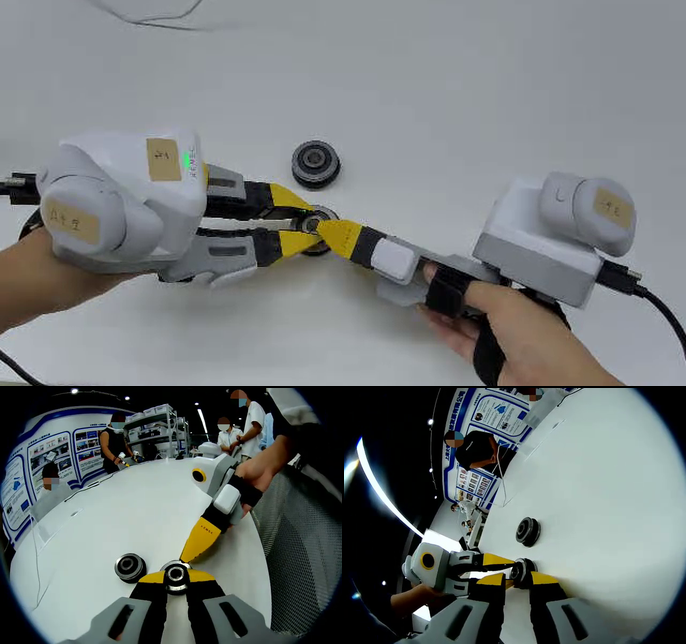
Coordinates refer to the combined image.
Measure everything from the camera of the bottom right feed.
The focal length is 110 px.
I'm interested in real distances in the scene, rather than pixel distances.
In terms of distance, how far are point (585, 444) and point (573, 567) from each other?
18.1 cm

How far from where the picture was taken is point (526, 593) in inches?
5.00

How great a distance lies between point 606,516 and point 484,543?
50.8 centimetres

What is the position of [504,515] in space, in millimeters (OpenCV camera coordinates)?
(-46, -17, 395)

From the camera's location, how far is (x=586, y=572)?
0.243ft

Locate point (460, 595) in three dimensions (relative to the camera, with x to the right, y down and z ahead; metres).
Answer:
(-0.084, 0.111, 0.124)

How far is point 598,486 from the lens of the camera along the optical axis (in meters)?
0.093

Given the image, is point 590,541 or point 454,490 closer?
point 590,541

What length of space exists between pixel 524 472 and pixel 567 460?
0.807 ft

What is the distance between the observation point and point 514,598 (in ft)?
0.469

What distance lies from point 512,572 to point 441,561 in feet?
0.376

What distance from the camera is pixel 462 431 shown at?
1617 mm

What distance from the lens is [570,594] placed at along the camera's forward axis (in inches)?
2.99

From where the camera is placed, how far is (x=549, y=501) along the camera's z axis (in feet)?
0.568

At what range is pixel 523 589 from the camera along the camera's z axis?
0.433 ft

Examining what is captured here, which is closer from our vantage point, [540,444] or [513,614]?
[513,614]

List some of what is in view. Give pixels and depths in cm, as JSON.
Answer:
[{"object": "held wheel", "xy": [524, 572], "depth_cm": 12.2}]

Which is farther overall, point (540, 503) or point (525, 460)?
point (525, 460)
